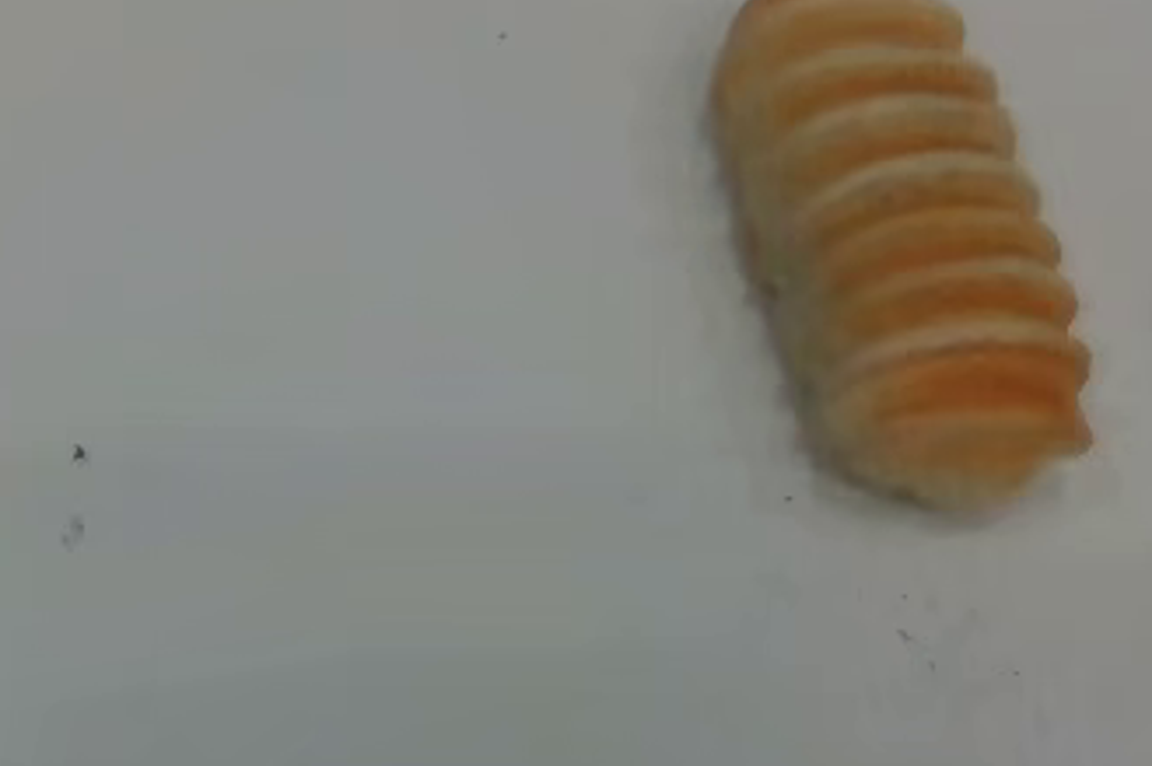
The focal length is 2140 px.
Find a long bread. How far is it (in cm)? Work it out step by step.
Location: (905, 236)
Edges: (755, 286), (1035, 185)
Size in pixels = √((1035 - 755)² + (286 - 185)²) = 298 px
True size ≈ 6.6 cm
Distance from the camera = focal length · true size / size in pixels = 2140 · 6.6 / 298 = 47.4 cm
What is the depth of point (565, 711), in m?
0.469
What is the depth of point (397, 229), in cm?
53.2
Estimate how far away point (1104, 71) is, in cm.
54.9
